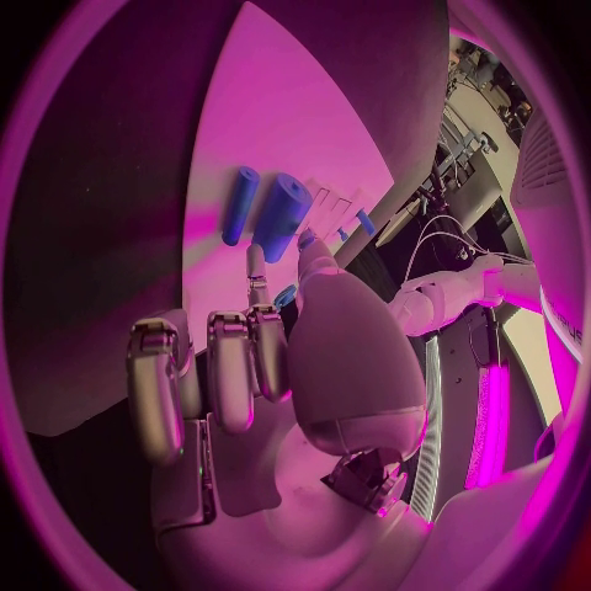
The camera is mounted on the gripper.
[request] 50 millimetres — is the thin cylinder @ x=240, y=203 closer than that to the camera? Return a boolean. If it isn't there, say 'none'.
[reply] false
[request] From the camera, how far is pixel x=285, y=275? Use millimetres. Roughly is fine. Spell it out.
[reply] three hundred six millimetres
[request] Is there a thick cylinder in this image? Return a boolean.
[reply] true
